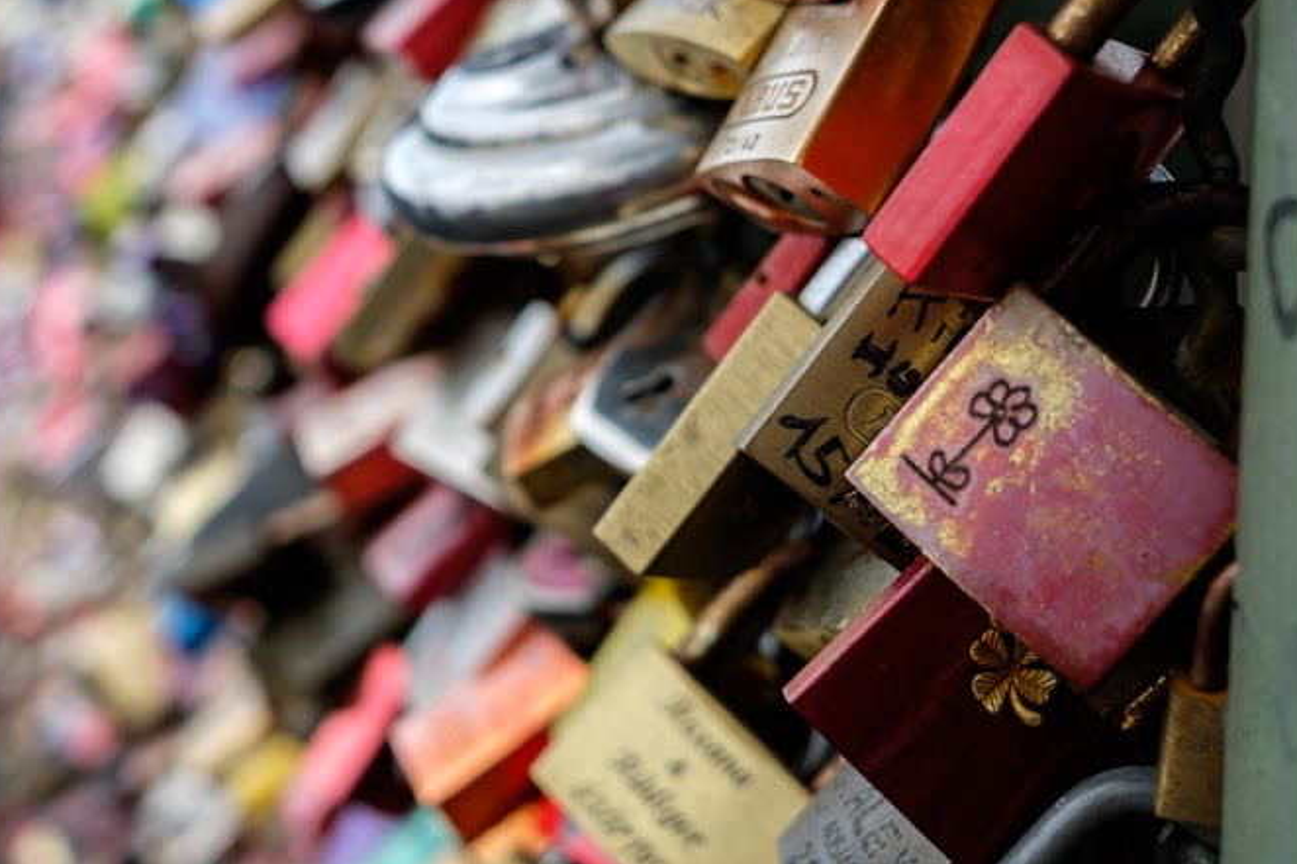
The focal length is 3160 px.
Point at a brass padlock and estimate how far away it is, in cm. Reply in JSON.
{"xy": [1053, 486], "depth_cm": 35.7}
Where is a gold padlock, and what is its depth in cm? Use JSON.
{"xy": [708, 465], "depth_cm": 42.9}
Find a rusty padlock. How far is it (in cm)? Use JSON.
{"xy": [1053, 114], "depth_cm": 35.4}
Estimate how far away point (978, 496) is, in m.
0.361
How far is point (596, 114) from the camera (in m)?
0.478
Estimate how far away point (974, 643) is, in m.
0.379
